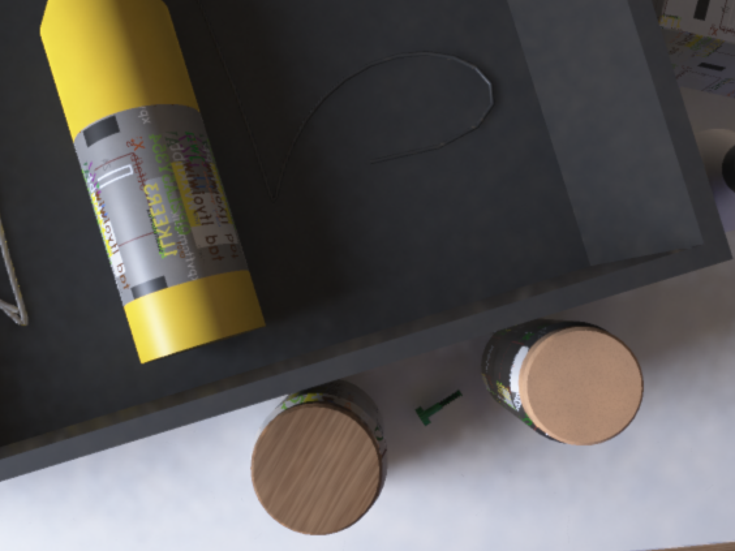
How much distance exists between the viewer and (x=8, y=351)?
1.626ft

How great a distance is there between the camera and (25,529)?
0.492m

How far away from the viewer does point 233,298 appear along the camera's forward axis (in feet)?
1.393

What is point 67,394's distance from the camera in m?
0.494

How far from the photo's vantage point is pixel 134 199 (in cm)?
41.2

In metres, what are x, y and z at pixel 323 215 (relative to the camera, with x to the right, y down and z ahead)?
(-0.033, -0.045, 0.499)

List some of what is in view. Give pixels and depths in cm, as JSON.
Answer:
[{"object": "jar", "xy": [321, 459], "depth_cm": 37.9}, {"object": "bottle", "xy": [144, 153], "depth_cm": 41.4}]

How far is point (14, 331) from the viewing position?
1.628 ft

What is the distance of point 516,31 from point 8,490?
0.521 m

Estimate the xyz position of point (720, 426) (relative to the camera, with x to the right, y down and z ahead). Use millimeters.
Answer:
(258, 111, 492)

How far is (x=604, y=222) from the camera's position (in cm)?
44.5

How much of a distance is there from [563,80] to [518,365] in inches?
7.59

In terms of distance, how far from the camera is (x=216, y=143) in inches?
19.76
